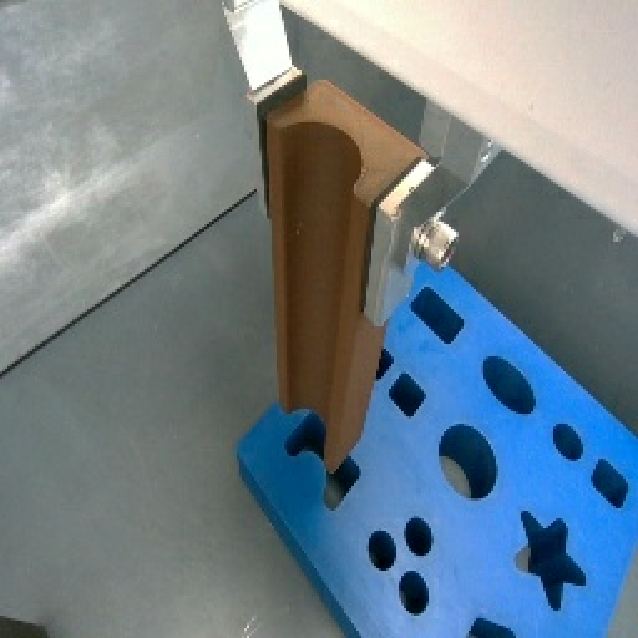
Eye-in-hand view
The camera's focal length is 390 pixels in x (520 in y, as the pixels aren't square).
The spot at x=80, y=295 is how far from the spot at x=250, y=220?
A) 11 centimetres B) 30 centimetres C) 18 centimetres D) 7 centimetres
Answer:
C
depth from camera for the spot at x=158, y=315
A) 11 centimetres B) 20 centimetres C) 6 centimetres D) 38 centimetres
Answer:
D
Is the camera closer to the spot at x=325, y=566 than to the spot at x=512, y=390?
A) Yes B) No
Answer:
A
Is the spot at x=80, y=295 or the spot at x=250, y=220 the nearer one?
A) the spot at x=250, y=220 B) the spot at x=80, y=295
Answer:
B
How far does the spot at x=457, y=347 lie from the point of view of this shot?
A) 9 centimetres B) 17 centimetres C) 4 centimetres D) 33 centimetres
Answer:
D
How far is the spot at x=33, y=397 from where the picture was taken?
A) 56 centimetres B) 34 centimetres
Answer:
B
Estimate how far the spot at x=325, y=566 lies from the spot at x=457, y=347 in the physical scene.
A) 17 centimetres B) 29 centimetres
Answer:
A
